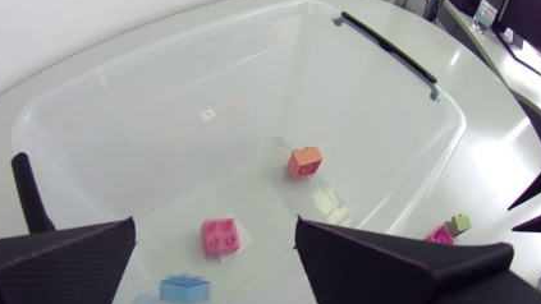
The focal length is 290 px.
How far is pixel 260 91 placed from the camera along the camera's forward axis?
28.7 cm

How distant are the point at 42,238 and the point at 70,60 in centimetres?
48.6

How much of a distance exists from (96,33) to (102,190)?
1.221ft

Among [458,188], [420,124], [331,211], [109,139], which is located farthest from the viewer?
[458,188]

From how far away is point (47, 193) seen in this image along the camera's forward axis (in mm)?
120

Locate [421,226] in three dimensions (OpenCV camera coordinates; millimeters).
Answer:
(204, 96, 340)

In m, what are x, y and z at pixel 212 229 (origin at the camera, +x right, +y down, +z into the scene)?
(-0.057, 0.079, 0.282)

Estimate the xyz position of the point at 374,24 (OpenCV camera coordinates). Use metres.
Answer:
(0.265, -0.304, 0.633)

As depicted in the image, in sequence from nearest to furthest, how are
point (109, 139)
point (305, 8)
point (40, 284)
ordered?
point (40, 284) → point (109, 139) → point (305, 8)

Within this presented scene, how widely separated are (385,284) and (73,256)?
0.249ft

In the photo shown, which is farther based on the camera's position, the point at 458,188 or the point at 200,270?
the point at 458,188

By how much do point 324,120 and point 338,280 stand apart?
255mm

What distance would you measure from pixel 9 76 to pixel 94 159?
36.9cm

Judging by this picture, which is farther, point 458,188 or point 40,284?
point 458,188

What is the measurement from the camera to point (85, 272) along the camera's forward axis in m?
0.061

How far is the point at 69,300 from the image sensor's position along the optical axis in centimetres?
5.2

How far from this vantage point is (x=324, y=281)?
0.291 feet

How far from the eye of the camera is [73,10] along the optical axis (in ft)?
1.187

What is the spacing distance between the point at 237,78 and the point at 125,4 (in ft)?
1.166

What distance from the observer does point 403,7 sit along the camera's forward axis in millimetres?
781

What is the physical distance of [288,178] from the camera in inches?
13.54

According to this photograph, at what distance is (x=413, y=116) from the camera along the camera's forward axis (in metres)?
0.235
